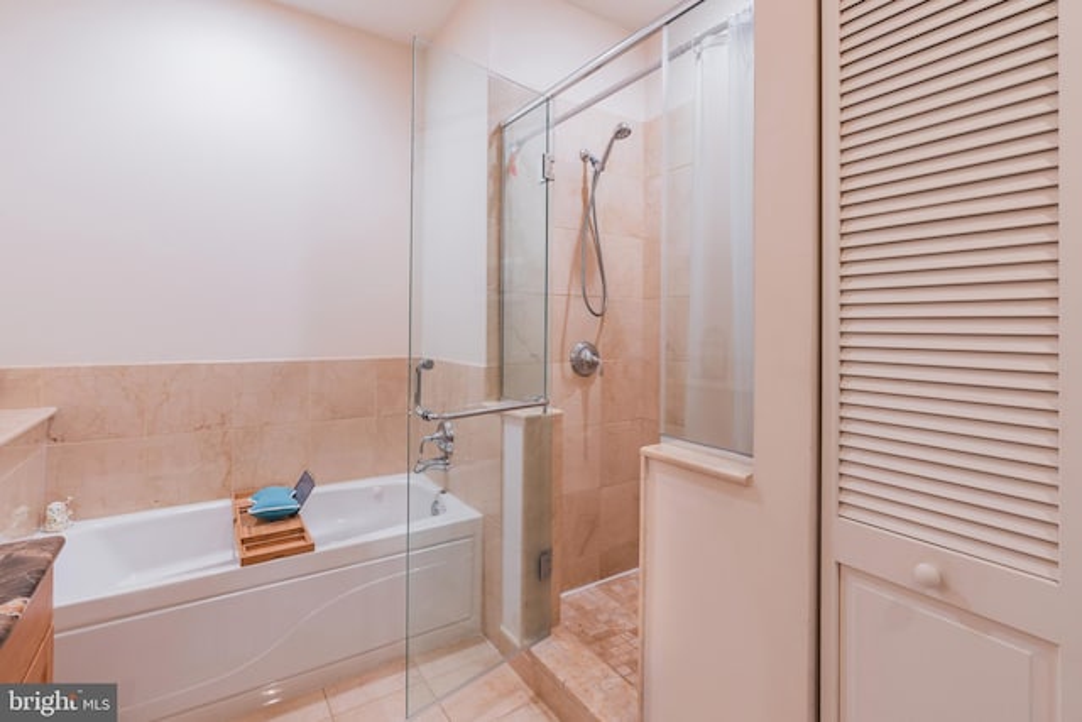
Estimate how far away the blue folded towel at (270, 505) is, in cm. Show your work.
Edges: (248, 507), (300, 507)
Actual size ≈ 22.5 cm
Size in the image = 300 − 248 = 52 px
Focal length ≈ 480 px
Distance = focal length × actual size ÷ size in the image = 480 × 22.5 ÷ 52 = 207.7 cm
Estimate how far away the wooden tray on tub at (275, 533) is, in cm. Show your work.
Edges: (234, 542), (314, 542)
Actual size ≈ 31.1 cm
Size in the image = 314 − 234 = 80 px
Distance = focal length × actual size ÷ size in the image = 480 × 31.1 ÷ 80 = 186.6 cm
